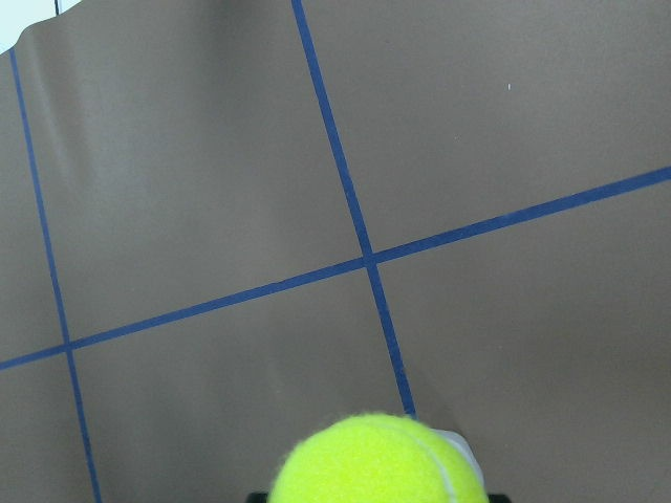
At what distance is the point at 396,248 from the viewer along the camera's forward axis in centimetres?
42.9

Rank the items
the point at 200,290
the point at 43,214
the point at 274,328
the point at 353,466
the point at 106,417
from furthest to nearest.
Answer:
the point at 43,214
the point at 106,417
the point at 200,290
the point at 274,328
the point at 353,466

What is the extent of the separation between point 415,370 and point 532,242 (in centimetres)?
14.6

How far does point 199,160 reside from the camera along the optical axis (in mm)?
512

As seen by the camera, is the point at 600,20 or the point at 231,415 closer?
the point at 600,20

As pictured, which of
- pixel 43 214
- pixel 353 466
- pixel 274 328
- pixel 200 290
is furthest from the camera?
pixel 43 214

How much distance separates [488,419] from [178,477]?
341 millimetres

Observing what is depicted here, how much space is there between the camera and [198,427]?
51.7 centimetres

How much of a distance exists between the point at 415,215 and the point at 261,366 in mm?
215

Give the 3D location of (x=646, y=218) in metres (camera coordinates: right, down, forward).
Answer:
(0.229, -0.023, 0.356)

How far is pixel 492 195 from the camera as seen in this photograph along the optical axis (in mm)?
398

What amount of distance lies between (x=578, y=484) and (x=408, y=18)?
40.9 cm

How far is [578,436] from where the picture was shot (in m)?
0.375

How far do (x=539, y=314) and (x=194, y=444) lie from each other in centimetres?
37.6

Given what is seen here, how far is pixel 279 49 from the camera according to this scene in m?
0.473

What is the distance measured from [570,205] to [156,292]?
0.421 meters

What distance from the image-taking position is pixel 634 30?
1.175 ft

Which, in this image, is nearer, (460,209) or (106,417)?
(460,209)

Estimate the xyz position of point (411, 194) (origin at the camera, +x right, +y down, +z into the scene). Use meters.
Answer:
(0.066, -0.049, 0.424)

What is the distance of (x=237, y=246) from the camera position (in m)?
0.495

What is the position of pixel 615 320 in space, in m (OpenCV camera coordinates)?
(0.212, 0.053, 0.365)

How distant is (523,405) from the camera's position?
390mm

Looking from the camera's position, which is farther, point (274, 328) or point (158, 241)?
point (158, 241)
